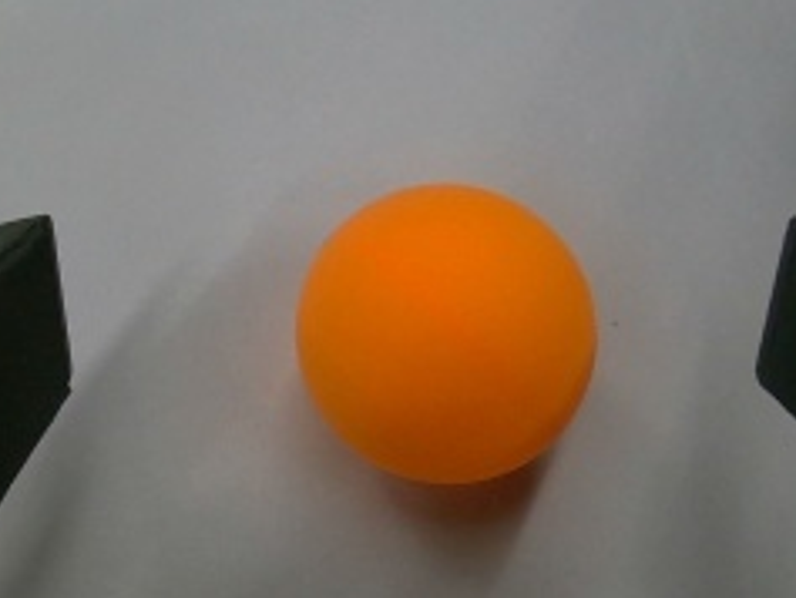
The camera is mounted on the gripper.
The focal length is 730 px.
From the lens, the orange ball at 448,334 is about 8 cm away.
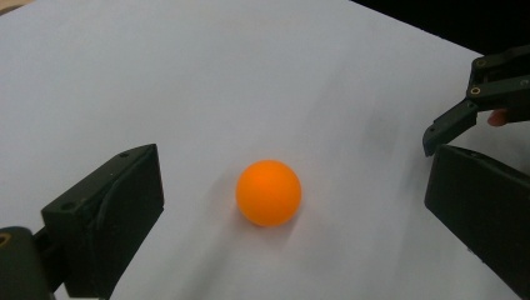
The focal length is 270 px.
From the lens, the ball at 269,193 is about 15 cm away.
